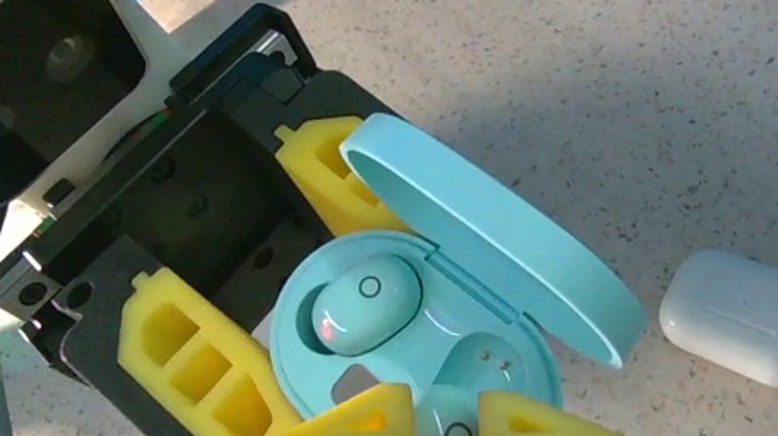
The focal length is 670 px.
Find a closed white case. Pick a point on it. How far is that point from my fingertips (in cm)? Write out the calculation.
Where the fingertips would meet: at (450, 424), depth: about 9.3 cm
Closed white case: at (744, 317), depth: about 25.3 cm
Forward = object depth - fingertip depth = 25.3 - 9.3 = 16.0 cm
Right of the fingertips: about 11.4 cm
Down from the fingertips: about 1.9 cm
Straight-line distance = sqrt(forward^2 + right^2 + down^2) = sqrt(16.0^2 + 11.4^2 + 1.9^2) = 19.7 cm
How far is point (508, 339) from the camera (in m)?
0.121
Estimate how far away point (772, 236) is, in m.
0.288
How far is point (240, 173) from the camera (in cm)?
17.2
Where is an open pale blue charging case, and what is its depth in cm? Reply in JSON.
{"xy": [404, 349], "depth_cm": 12.0}
